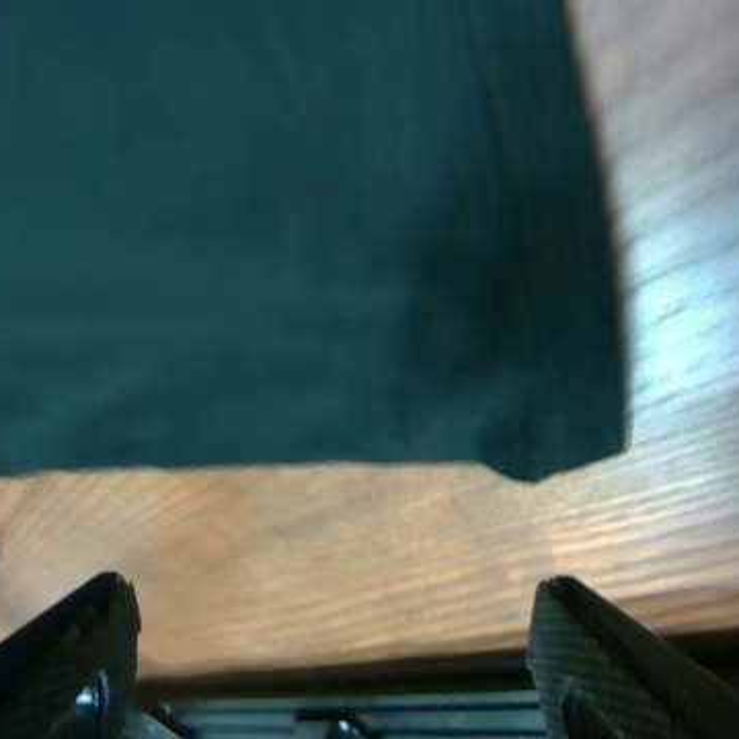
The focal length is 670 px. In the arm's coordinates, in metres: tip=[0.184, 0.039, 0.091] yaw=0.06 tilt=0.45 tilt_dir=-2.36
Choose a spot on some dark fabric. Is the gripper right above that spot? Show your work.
Dark fabric: pixel (99, 232)
Where the gripper would land: (475, 250)
Offset right in the picture ~ -0.119 m
Offset up in the picture ~ -0.020 m (measured in the arm's xy plane; from this camera angle, the point appears above the landing spot)
Picture right, in the arm's axes = (cos(yaw), sin(yaw)) = (cos(0.06), sin(0.06)) = (0.998, 0.060)
Picture up, in the arm's axes = (-sin(yaw), cos(yaw)) = (-0.060, 0.998)
Move = offset right * picture right + offset up * picture up = -0.119 * (0.998, 0.060) + (-0.020) * (-0.060, 0.998) = (-0.118, -0.027) m
Target = tip + move = (0.184, 0.039) + (-0.118, -0.027) = (0.066, 0.012) m
Distance to move = sqrt((-0.118)**2 + (-0.027)**2) = 0.121 m
Lined up (within 0.02 m)? 0.121 >= 0.02, so no
